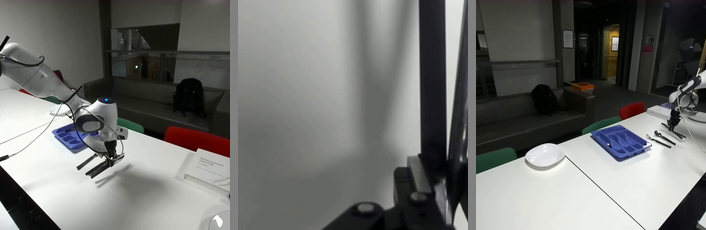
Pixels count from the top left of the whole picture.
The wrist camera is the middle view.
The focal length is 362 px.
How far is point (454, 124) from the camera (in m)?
0.160
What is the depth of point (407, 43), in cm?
19.4
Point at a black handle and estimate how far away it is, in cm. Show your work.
Location: (433, 58)
Edge pixels: (419, 63), (445, 63)
Apparent size = 445 - 419 = 26 px
Actual size ≈ 1.1 cm
Distance from the camera = focal length · actual size / apparent size = 362 · 1.1 / 26 = 15.3 cm
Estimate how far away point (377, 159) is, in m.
0.220
